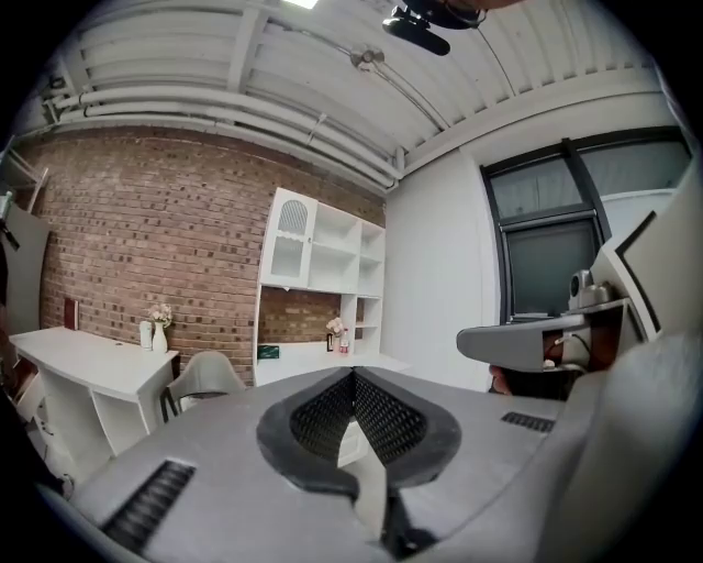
The camera sees pixel column 227, row 329 at a depth of 3.4 ft.
The vector from pixel column 339, row 153 to pixel column 389, row 287 has a length of 4.9 ft.
The distance between the lens and pixel column 444, row 324 is 4.2 ft.
Seen from the camera, pixel column 232, row 340 lies at a depth of 3.4 ft.
Out of pixel column 389, row 287 and pixel column 260, row 164, closest to the camera is pixel column 260, row 164.
Pixel column 339, row 153 is at a depth of 4.4 ft.
Taking depth into account, pixel column 260, row 164 and pixel column 416, row 365 are 7.8 ft apart.
